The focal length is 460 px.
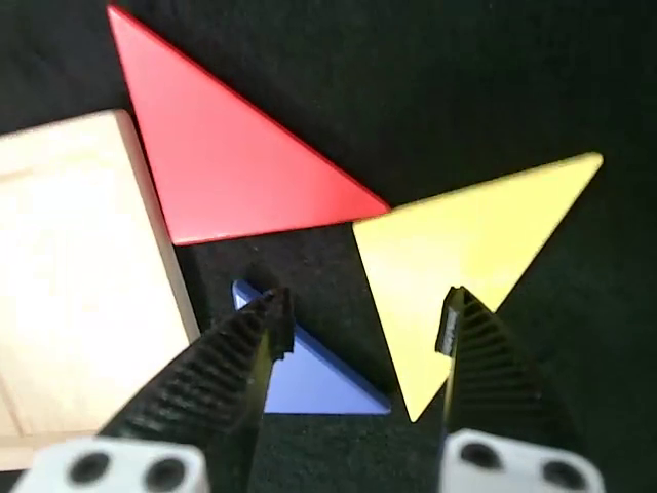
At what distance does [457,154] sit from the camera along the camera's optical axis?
137 mm

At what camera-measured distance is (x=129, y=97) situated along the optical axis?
0.145 metres

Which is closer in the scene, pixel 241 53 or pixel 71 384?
pixel 241 53

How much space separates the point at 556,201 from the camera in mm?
138

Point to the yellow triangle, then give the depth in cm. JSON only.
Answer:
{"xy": [462, 248], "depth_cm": 14.5}

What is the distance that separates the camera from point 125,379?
0.575ft

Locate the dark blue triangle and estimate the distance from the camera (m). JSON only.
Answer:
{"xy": [320, 379], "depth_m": 0.157}

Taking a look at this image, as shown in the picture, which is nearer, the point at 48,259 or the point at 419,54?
the point at 419,54

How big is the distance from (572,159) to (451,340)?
6.4cm

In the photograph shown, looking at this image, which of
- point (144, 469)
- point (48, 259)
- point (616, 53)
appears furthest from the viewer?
point (48, 259)

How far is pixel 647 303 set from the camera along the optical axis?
0.143 m

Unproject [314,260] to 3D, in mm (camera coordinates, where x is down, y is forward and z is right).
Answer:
(7, 153, -3)

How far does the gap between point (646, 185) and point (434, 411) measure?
3.83 inches

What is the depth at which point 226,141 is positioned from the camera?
138mm

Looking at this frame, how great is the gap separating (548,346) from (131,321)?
0.142 metres

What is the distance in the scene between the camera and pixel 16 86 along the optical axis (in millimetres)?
148

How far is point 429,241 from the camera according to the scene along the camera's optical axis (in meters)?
0.146

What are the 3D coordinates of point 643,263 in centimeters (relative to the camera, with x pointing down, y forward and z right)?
(0.7, 14.0, 9.6)

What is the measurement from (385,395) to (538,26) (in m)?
0.123
